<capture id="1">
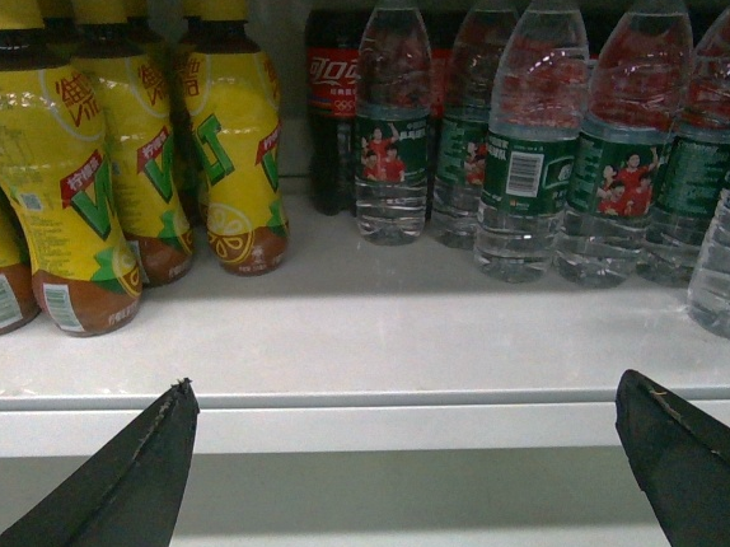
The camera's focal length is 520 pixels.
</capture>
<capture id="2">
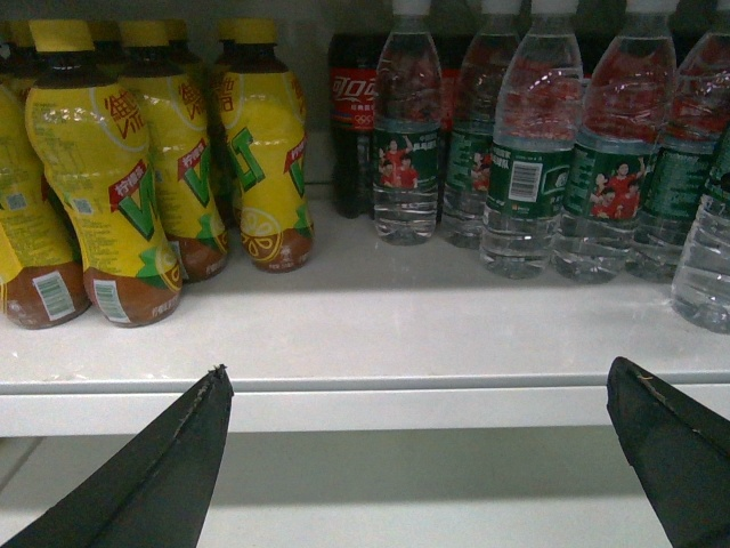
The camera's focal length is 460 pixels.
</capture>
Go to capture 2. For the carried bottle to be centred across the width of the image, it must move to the left.
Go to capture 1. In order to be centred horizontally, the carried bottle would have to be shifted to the left.
